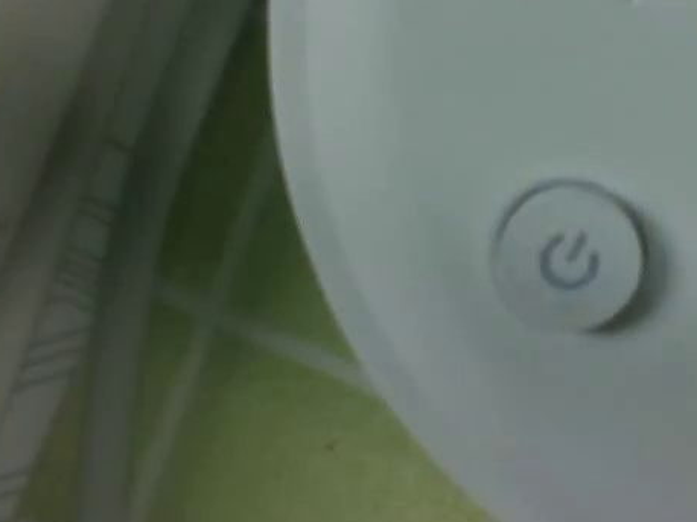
**Question:** I'm curious how wide the power button is.
**Answer:** About 16 mm.

**Question:** I'd like the distance from the camera to the power button.
**Answer:** About 147 mm.

